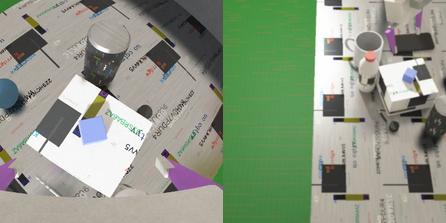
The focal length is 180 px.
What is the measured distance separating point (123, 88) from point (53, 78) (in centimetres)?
14.4

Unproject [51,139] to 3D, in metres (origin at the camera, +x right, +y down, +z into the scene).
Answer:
(-0.081, 0.038, 0.228)

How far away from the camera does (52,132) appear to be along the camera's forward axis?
0.231 m

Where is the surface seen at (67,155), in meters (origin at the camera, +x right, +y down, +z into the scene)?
(-0.058, 0.059, 0.227)

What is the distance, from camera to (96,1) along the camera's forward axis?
0.421m

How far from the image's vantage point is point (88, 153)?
0.767 feet

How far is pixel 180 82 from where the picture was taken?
1.302 ft

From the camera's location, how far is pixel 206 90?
41.0cm

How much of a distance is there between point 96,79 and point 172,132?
7.54 inches

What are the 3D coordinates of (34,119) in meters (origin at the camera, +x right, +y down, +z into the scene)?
(-0.143, 0.014, 0.308)

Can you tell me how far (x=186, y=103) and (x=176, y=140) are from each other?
0.304 ft

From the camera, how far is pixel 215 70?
438 millimetres

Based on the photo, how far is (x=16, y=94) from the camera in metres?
0.279

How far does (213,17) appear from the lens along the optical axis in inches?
17.24

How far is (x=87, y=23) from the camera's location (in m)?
0.391

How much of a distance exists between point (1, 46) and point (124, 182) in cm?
39.6
